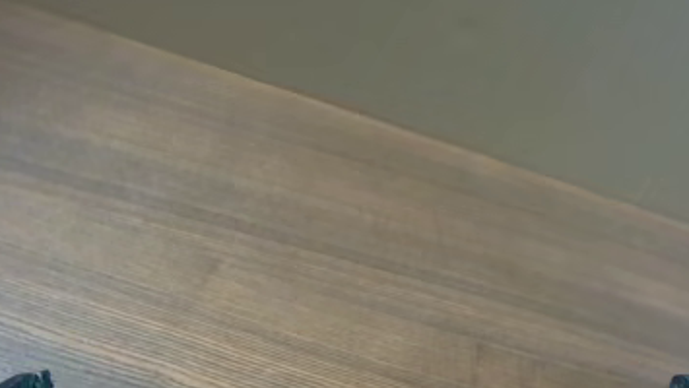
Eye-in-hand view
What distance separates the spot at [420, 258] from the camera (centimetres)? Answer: ~44.7 cm
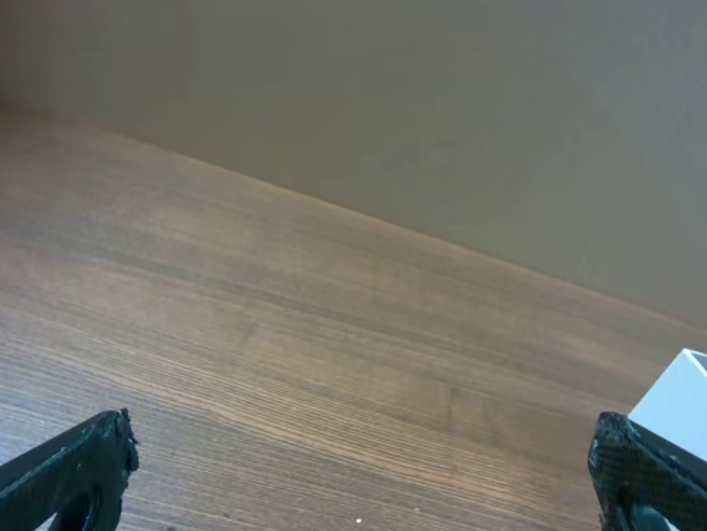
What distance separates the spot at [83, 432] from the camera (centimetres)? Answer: ~8.1 cm
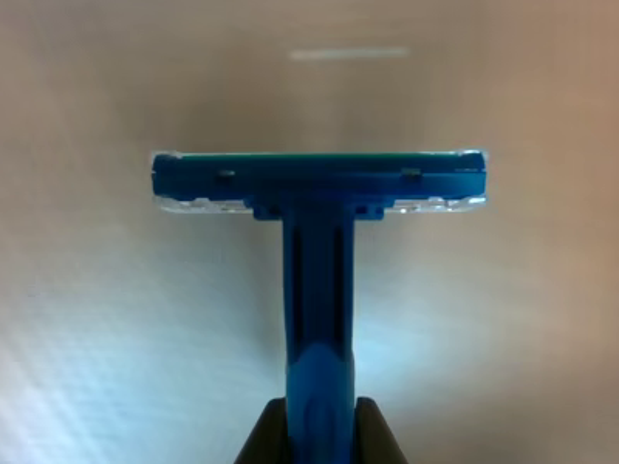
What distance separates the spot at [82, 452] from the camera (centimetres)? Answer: ~14.4 cm
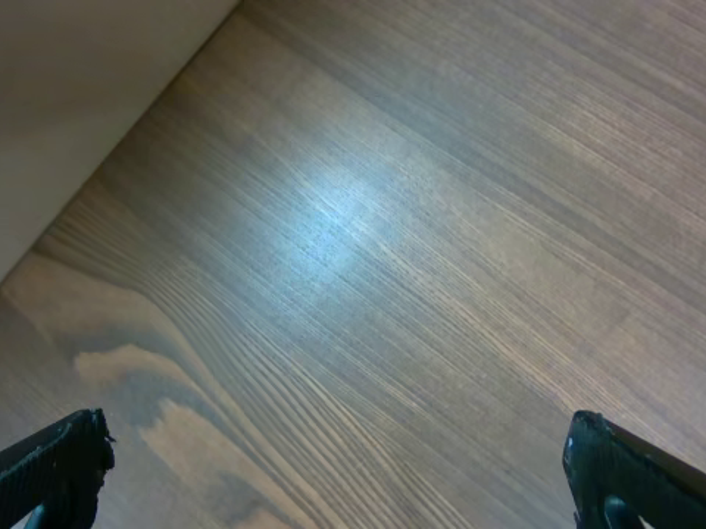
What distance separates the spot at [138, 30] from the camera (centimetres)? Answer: ~42.0 cm
